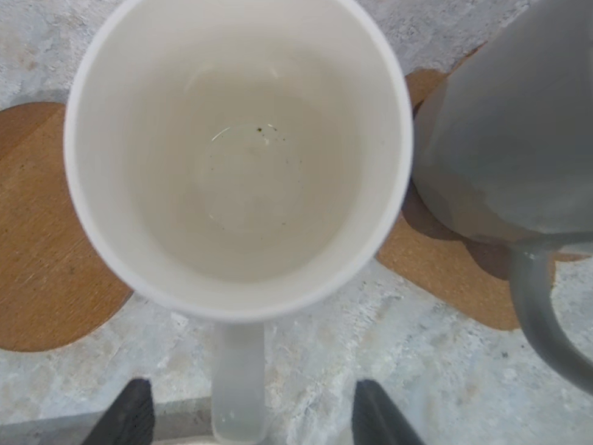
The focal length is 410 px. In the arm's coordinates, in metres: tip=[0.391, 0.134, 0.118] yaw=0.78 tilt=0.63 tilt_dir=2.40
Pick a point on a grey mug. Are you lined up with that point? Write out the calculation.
Grey mug: pixel (539, 133)
Where the gripper would land, going straight down: (247, 395)
Offset right in the picture ≈ 0.073 m
Offset up in the picture ≈ 0.059 m
Picture right, in the arm's axes = (cos(yaw), sin(yaw)) = (cos(0.78), sin(0.78)) = (0.711, 0.703)
Picture up, in the arm's axes = (-sin(yaw), cos(yaw)) = (-0.703, 0.711)
Move = offset right × picture right + offset up × picture up = 0.073 × (0.711, 0.703) + 0.059 × (-0.703, 0.711) = (0.010, 0.093) m
Goal = tip + move = (0.391, 0.134) + (0.010, 0.093) = (0.401, 0.227) m
Distance to move = √(0.010² + 0.093²) = 0.094 m
Lined up (within 0.02 m)? 0.094 ≥ 0.02, so no
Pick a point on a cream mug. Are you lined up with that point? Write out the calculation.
Cream mug: pixel (236, 133)
Where the gripper would land, going straight down: (247, 395)
Offset right in the picture ≈ -0.009 m
Offset up in the picture ≈ 0.083 m
Picture right, in the arm's axes = (cos(yaw), sin(yaw)) = (cos(0.78), sin(0.78)) = (0.711, 0.703)
Picture up, in the arm's axes = (-sin(yaw), cos(yaw)) = (-0.703, 0.711)
Move = offset right × picture right + offset up × picture up = -0.009 × (0.711, 0.703) + 0.083 × (-0.703, 0.711) = (-0.065, 0.053) m
Goal = tip + move = (0.391, 0.134) + (-0.065, 0.053) = (0.326, 0.187) m
Distance to move = √((-0.065)² + 0.053²) = 0.084 m
Lined up (within 0.02 m)? 0.084 ≥ 0.02, so no
